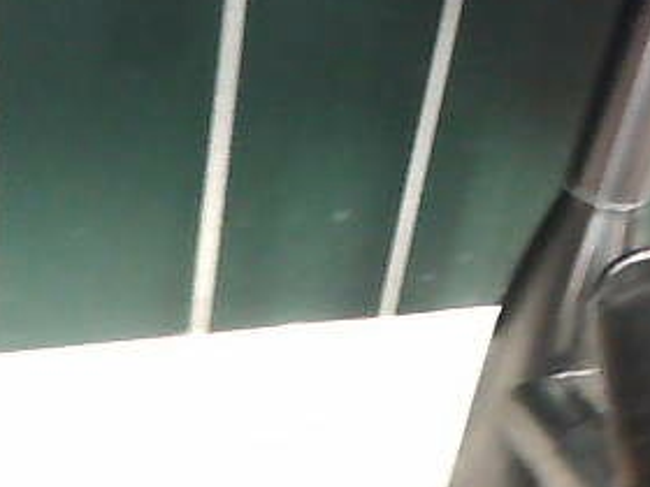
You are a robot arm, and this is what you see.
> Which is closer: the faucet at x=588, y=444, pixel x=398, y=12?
The faucet at x=588, y=444.
